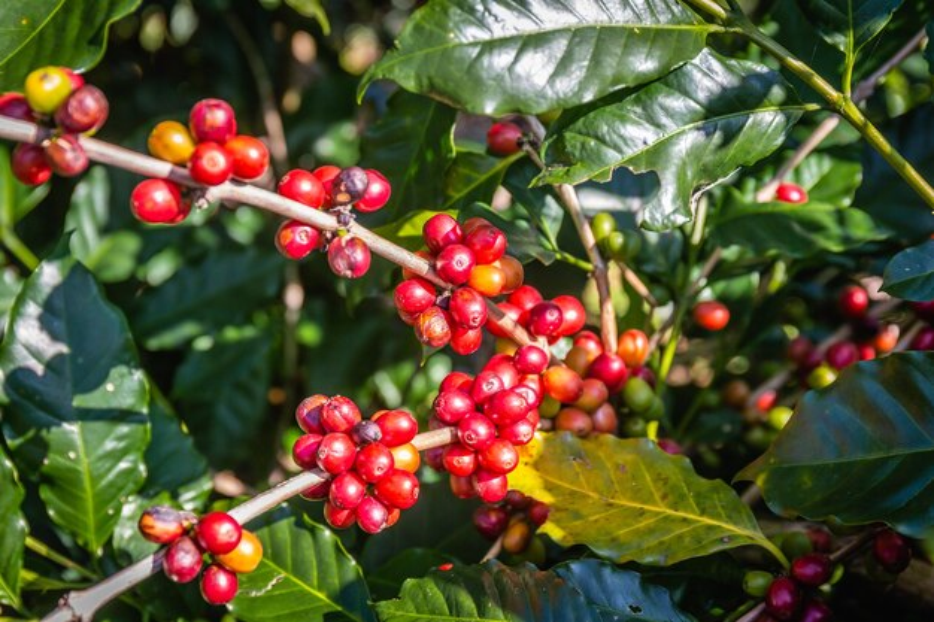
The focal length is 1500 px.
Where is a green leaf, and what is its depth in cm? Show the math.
Position in the image: (678, 132)
Edge pixels: (537, 179), (794, 99)
Apparent size = √((794 − 537)² + (179 − 99)²) = 269 px
True size ≈ 8.1 cm
Distance from the camera = focal length × true size / apparent size = 1500 × 8.1 / 269 = 45.2 cm
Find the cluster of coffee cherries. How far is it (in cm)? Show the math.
Position in the image: (199, 157)
Edge pixels: (132, 209), (236, 129)
Apparent size = √((236 − 132)² + (209 − 129)²) = 131 px
True size ≈ 3.5 cm
Distance from the camera = focal length × true size / apparent size = 1500 × 3.5 / 131 = 40.1 cm
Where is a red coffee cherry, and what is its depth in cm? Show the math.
Position in the image: (158, 202)
Edge pixels: (130, 194), (190, 209)
Apparent size = √((190 − 130)² + (209 − 194)²) = 62 px
True size ≈ 1.6 cm
Distance from the camera = focal length × true size / apparent size = 1500 × 1.6 / 62 = 38.7 cm
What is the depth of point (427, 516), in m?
0.582
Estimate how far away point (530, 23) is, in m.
0.433
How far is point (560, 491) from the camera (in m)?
0.481
